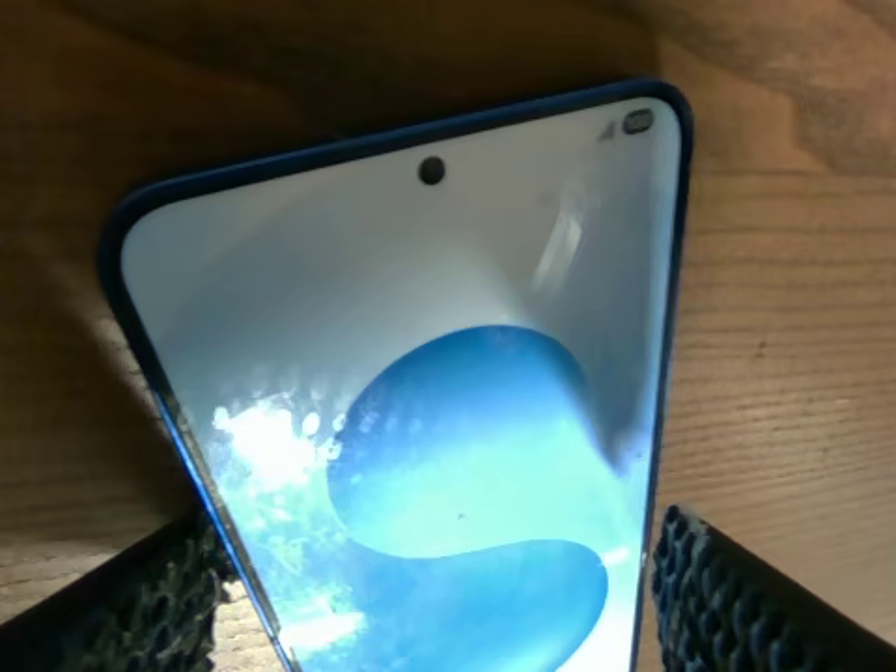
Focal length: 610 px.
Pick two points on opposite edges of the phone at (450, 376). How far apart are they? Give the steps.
Actual size ≈ 8.0 cm
Edge pixels: (146, 376), (665, 376)
Apparent size = 665 − 146 = 519 px
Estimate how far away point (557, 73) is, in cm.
8.2
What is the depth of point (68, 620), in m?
0.062
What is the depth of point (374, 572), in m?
0.100
